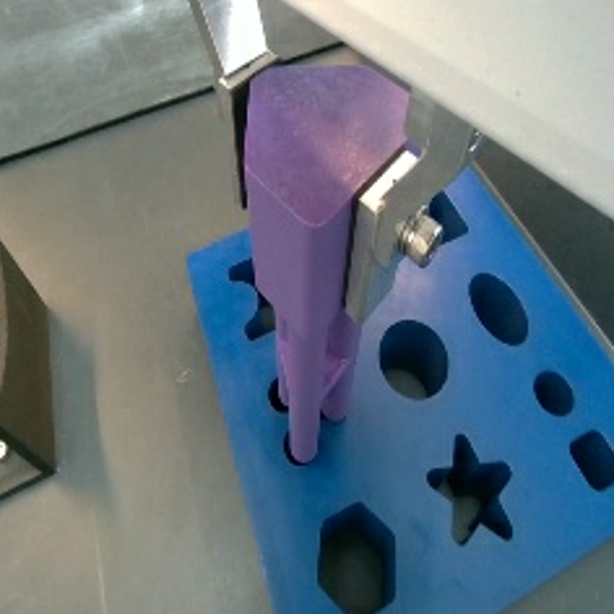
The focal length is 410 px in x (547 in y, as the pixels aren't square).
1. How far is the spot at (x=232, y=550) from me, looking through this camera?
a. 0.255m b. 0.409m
a.
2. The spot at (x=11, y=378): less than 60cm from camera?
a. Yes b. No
a.
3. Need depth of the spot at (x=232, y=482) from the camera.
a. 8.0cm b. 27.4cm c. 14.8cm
b.
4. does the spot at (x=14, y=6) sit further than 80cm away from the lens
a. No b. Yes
a.
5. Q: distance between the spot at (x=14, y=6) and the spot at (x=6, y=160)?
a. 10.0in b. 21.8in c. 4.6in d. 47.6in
c.
